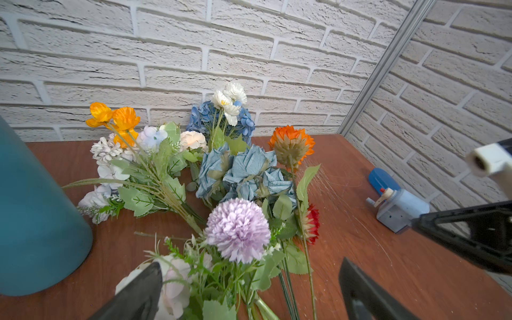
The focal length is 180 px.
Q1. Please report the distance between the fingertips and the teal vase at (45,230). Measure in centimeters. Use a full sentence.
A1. Measured at the fingertips, my distance to the teal vase at (45,230) is 24.3 cm.

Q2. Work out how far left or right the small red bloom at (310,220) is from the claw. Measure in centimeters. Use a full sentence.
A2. Compared with the fingertips, the small red bloom at (310,220) sits off to the side by 10.6 cm to the right.

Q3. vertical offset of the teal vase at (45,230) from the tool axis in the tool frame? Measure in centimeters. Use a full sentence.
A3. For the arm to point straight at the teal vase at (45,230), its up/down shift in the gripper frame is 5.7 cm down.

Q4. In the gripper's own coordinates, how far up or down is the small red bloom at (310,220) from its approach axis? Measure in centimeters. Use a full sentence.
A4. The up/down move of the end effector in its own frame that lines it up with the small red bloom at (310,220) is 14.5 cm down.

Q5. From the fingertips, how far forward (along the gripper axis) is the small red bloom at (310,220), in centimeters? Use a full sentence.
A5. The axial distance from the jaws to the small red bloom at (310,220) is 18.7 cm.

